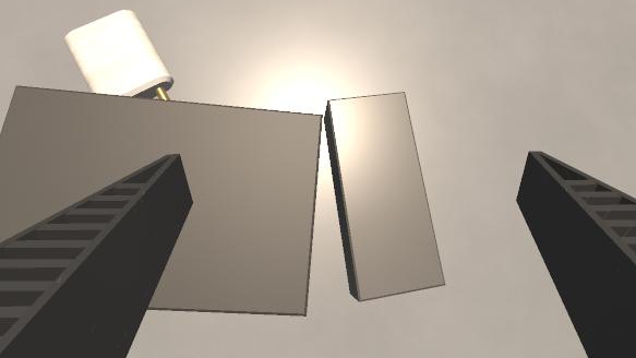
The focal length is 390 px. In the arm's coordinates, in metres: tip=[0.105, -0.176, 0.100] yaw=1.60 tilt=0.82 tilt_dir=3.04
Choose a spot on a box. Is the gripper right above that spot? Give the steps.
Box: at (381, 198)
Where the gripper would land, going straight down: (329, 207)
Gap right in the image ≈ 0.020 m
Gap up in the image ≈ 0.001 m
Image right, in the arm's axes = (cos(yaw), sin(yaw)) = (cos(1.60), sin(1.60)) = (-0.029, 1.000)
Image up, in the arm's axes = (-sin(yaw), cos(yaw)) = (-1.000, -0.029)
Move = gap right × image right + gap up × image up = 0.020 × (-0.029, 1.000) + 0.001 × (-1.000, -0.029) = (-0.002, 0.020) m
Target = tip + move = (0.105, -0.176) + (-0.002, 0.020) = (0.103, -0.156) m
Distance to move = √((-0.002)² + 0.020²) = 0.02010 m
Lined up (within 0.02 m)? 0.02010 ≥ 0.02, so no
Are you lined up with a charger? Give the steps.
Charger: at (119, 57)
Where the gripper would land, going straight down: (329, 207)
Gap right in the image ≈ -0.103 m
Gap up in the image ≈ 0.069 m
Image right, in the arm's axes = (cos(yaw), sin(yaw)) = (cos(1.60), sin(1.60)) = (-0.029, 1.000)
Image up, in the arm's axes = (-sin(yaw), cos(yaw)) = (-1.000, -0.029)
Move = gap right × image right + gap up × image up = -0.103 × (-0.029, 1.000) + 0.069 × (-1.000, -0.029) = (-0.066, -0.105) m
Target = tip + move = (0.105, -0.176) + (-0.066, -0.105) = (0.039, -0.281) m
Distance to move = √((-0.066)² + (-0.105)²) = 0.124 m
Lined up (within 0.02 m)? 0.124 ≥ 0.02, so no
